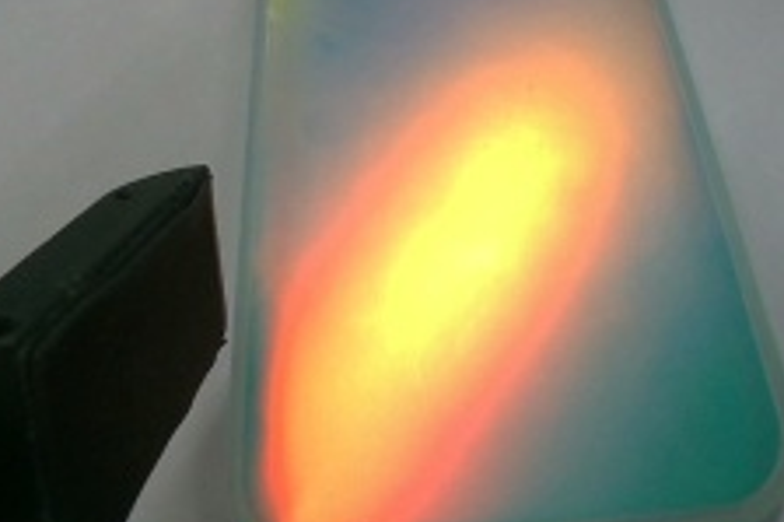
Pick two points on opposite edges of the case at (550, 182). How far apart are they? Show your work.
Real size ≈ 7.9 cm
Endpoints: (245, 206), (717, 170)
Size in the image = √((717 - 245)² + (206 - 170)²) = 473 px
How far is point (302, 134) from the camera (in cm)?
13.3
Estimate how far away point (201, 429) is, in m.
0.107
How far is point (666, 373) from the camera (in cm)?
11.0
